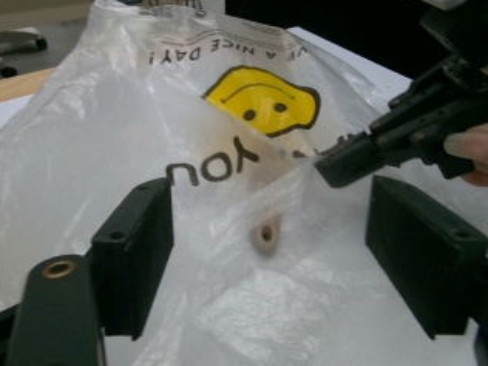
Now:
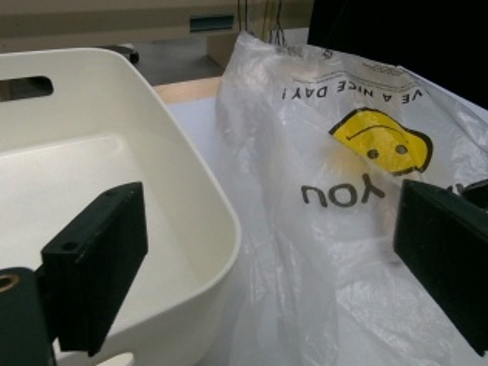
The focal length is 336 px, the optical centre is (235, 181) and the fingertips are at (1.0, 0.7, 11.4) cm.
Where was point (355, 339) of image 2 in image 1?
[208, 358]
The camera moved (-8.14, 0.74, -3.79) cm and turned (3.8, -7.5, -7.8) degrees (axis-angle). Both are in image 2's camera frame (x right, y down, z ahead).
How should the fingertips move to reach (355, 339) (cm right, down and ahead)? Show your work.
Match in image 1: (208, 358)
Lens distortion: small
Corrected for the turn = (208, 358) rotated by (-3.8, 7.5, 7.8) degrees = (226, 384)
Shift in x = 226 − 355 = -129 px
Pixels from centre = 226 − 235 = -9 px
Depth = (focal length × move right − pixels from centre × move ahead) / shift = (336 × (-8.14) − (-9) × (-3.79)) / (-129) = (-2735.04 − 34.11) / (-129) = -2769.15 / (-129) = 21.5 cm
Right of the camera ≈ 7.7 cm
Down from the camera ≈ 10.3 cm
From the fingertips = (right, down, depth) − fingertips = (7.7, 10.3, 21.5) − (1.0, 0.7, 11.4) = (6.7, 9.6, 10.1) cm
Is that point where the fingertips would close? no
